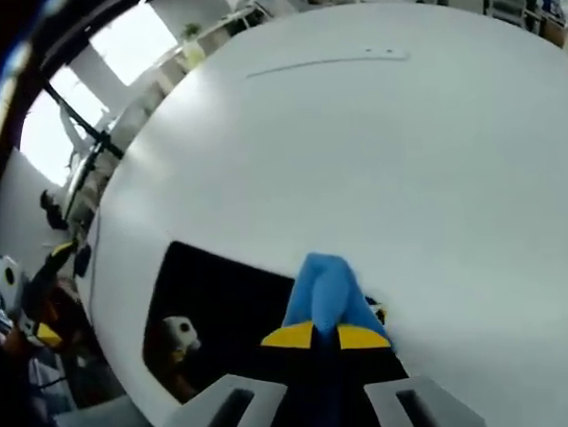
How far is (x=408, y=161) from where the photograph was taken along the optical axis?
0.16 m

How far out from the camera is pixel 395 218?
144 mm

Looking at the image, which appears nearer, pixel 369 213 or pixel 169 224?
pixel 369 213

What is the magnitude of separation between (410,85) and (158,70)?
4.97m

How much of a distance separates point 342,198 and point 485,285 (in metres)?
0.13

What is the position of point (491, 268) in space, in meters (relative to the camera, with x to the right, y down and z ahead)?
(0.139, 0.037, 0.096)

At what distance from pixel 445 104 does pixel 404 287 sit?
0.20m

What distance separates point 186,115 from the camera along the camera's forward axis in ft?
1.36

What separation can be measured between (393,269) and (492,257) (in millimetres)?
77

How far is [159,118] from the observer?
1.713ft

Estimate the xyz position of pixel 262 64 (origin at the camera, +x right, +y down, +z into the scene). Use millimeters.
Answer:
(-57, -315, 388)

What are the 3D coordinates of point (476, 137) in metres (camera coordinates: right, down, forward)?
(0.177, -0.077, 0.138)

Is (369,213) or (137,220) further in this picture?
(137,220)

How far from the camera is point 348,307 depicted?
0.11 meters

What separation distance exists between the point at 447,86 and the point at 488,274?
0.22 meters

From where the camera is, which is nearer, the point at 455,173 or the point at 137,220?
the point at 455,173

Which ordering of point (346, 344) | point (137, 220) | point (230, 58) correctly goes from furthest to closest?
point (230, 58)
point (137, 220)
point (346, 344)

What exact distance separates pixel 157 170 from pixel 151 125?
1.029 feet

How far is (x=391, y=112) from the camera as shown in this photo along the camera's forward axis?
19.0 centimetres

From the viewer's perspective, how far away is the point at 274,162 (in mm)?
220

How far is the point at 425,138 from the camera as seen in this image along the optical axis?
0.528ft

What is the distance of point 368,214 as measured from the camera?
0.506ft

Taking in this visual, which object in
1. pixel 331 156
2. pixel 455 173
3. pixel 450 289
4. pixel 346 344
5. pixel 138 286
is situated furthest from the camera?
pixel 138 286
